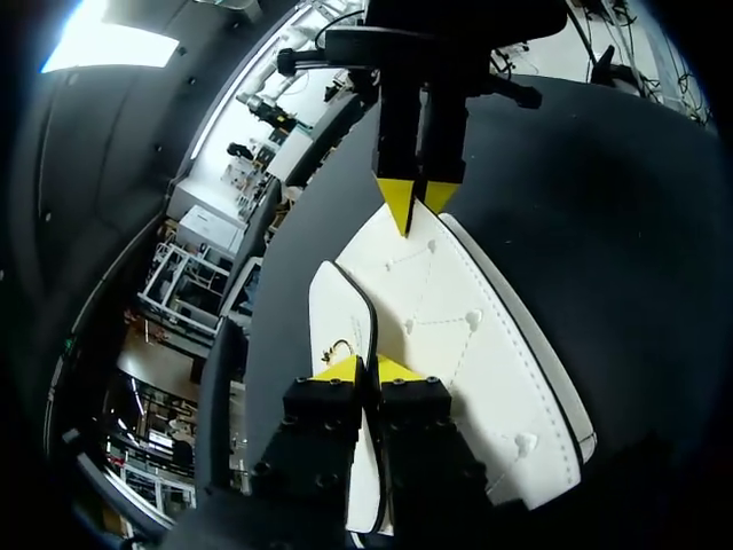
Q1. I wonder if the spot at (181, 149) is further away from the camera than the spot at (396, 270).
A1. Yes.

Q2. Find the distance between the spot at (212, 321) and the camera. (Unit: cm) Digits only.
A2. 265.6

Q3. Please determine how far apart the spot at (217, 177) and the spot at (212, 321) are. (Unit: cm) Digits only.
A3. 370.2

